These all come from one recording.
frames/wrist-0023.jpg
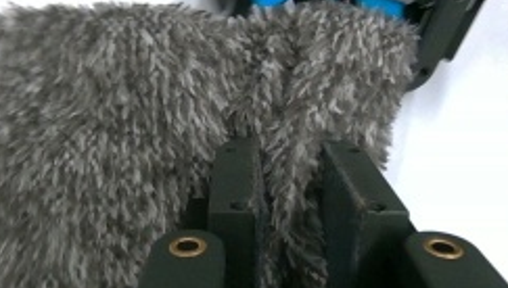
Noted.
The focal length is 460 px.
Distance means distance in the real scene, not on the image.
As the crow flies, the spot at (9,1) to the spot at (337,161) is 0.15 m.
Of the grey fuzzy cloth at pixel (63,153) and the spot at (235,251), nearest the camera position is the spot at (235,251).
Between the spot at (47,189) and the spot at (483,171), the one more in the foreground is the spot at (47,189).
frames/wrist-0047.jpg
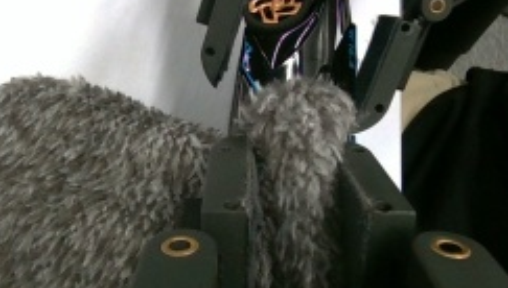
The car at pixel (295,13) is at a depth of 0.15 m.
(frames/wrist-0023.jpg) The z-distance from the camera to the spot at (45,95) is 0.13 m.
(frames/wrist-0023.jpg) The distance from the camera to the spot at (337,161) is 0.09 m.
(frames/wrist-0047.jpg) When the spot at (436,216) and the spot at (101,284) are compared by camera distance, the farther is the spot at (436,216).
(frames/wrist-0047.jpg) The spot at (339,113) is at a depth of 0.10 m.
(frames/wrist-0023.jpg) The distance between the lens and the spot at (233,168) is 0.09 m.
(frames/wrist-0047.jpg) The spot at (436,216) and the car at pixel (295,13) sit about 0.19 m from each other.
